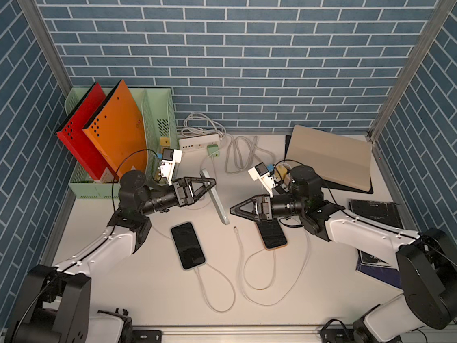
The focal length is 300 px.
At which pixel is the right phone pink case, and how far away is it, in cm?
(271, 231), 94.3 cm
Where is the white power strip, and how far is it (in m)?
(201, 144), 1.159 m
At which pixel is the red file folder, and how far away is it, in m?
(72, 131), 0.844 m
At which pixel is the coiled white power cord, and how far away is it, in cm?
(240, 153), 117.8 cm
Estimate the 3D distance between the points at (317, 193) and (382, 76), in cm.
64.1
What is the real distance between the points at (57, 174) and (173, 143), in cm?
41.7
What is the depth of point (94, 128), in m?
0.836
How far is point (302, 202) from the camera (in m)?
0.693
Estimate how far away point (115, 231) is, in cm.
60.9
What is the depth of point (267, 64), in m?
1.024
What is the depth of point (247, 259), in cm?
89.6
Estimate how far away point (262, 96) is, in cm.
113.0
